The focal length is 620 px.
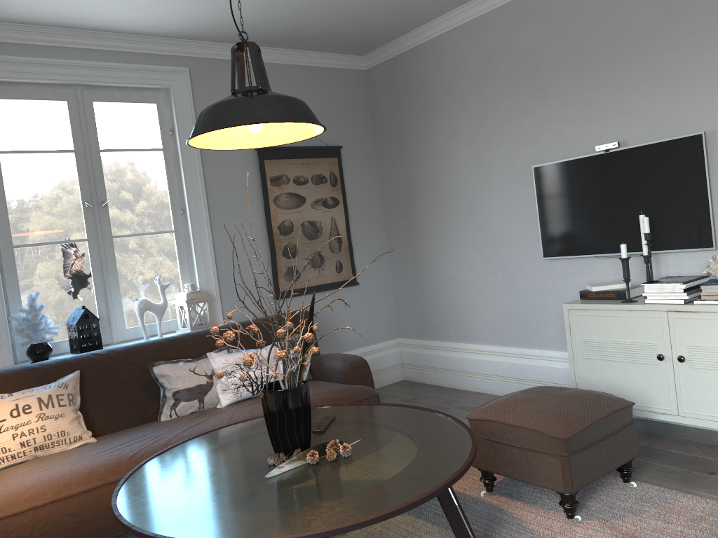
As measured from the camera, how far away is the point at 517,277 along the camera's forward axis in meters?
4.26

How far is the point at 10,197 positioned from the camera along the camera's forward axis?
144 inches

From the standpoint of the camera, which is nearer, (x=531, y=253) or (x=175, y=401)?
(x=175, y=401)

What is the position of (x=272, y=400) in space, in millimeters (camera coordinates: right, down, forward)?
(-308, 482, 2210)

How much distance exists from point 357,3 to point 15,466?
10.6ft

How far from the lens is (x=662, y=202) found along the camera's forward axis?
11.1 feet

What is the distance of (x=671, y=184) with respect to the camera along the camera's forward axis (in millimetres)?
3327

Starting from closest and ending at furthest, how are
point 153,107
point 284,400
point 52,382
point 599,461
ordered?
point 284,400, point 599,461, point 52,382, point 153,107

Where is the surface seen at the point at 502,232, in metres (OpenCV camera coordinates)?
(1.00, -0.22, 4.32)

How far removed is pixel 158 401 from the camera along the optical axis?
11.2ft

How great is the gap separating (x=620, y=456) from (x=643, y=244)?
1.18m

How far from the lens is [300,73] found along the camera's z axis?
486 centimetres

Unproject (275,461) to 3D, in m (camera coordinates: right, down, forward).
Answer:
(-0.30, 0.69, 2.19)

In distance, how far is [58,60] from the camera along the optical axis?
3770 millimetres

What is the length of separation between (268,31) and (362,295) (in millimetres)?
2149

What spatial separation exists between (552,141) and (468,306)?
1.38 m

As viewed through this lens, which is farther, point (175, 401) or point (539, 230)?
point (539, 230)

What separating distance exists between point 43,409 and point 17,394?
15 cm

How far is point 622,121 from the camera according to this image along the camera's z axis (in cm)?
354

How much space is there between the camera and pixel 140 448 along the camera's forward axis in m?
2.81

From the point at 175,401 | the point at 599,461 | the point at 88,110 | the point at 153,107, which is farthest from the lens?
the point at 153,107

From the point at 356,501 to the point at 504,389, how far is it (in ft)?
9.21

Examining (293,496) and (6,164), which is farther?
(6,164)
